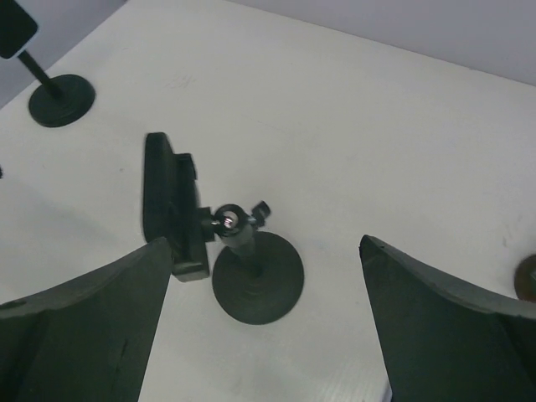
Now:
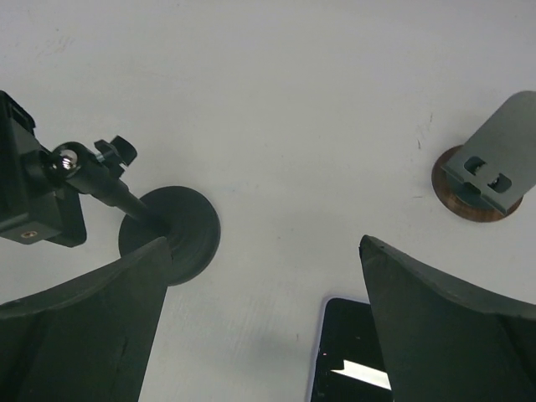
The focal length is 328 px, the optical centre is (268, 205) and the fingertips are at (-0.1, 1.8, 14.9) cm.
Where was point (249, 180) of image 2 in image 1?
[336, 239]
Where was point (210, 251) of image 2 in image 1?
[293, 299]
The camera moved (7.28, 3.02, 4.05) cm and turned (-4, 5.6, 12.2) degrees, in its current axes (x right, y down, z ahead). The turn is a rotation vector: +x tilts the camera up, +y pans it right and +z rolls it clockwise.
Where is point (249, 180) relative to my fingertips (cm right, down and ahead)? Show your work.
In image 1: (336, 239)
Lens distortion: small
Corrected for the turn = (336, 239) rotated by (4, -5.6, -12.2) degrees = (306, 204)
Shift in x = 306 - 249 = 57 px
Pixels from centre = 306 - 268 = 38 px
Depth = (focal length * move right - pixels from centre * move ahead) / shift = (328 * 7.28 - 38 * 4.05) / 57 = (2387.84 - 153.9) / 57 = 2233.94 / 57 = 39.2 cm
Right of the camera = (x - centre x) * depth / focal length = (249 - 268) * 39.2 / 328 = -2.3 cm
Down from the camera = (y - centre y) * depth / focal length = (180 - 205) * 39.2 / 328 = -3.0 cm
Offset = (right, down, depth) - fingertips = (-2.3, -3.0, 39.2) - (-0.1, 1.8, 14.9) = (-2.2, -4.8, 24.3) cm
Is that point where the fingertips would close? no
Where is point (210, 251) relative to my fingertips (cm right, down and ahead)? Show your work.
In image 1: (293, 299)
Lens distortion: small
Corrected for the turn = (293, 299) rotated by (4, -5.6, -12.2) degrees = (277, 271)
Shift in x = 277 - 210 = 67 px
Pixels from centre = 277 - 268 = 9 px
Depth = (focal length * move right - pixels from centre * move ahead) / shift = (328 * 7.28 - 9 * 4.05) / 67 = (2387.84 - 36.45) / 67 = 2351.39 / 67 = 35.1 cm
Right of the camera = (x - centre x) * depth / focal length = (210 - 268) * 35.1 / 328 = -6.2 cm
Down from the camera = (y - centre y) * depth / focal length = (251 - 205) * 35.1 / 328 = 4.9 cm
Offset = (right, down, depth) - fingertips = (-6.2, 4.9, 35.1) - (-0.1, 1.8, 14.9) = (-6.1, 3.1, 20.2) cm
Is that point where the fingertips would close? no
